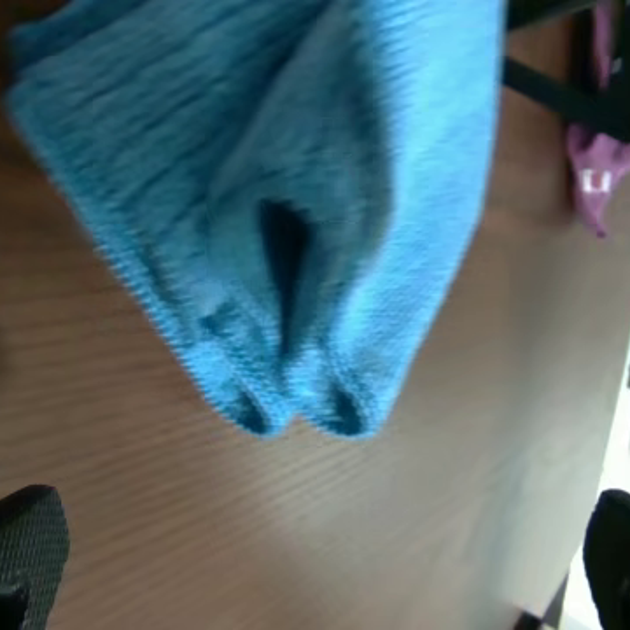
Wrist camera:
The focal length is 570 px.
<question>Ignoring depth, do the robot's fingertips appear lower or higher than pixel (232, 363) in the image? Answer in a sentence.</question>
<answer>In the image, the robot's fingertips appear lower than pixel (232, 363).</answer>
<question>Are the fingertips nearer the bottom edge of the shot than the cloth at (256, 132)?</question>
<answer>Yes.</answer>
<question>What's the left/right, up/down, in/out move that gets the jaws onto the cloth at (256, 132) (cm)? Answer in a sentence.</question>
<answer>The arm brings its fingertips to the cloth at (256, 132) by translating the gripper 1.3 cm to the left, 5.5 cm up and 5.1 cm forward.</answer>
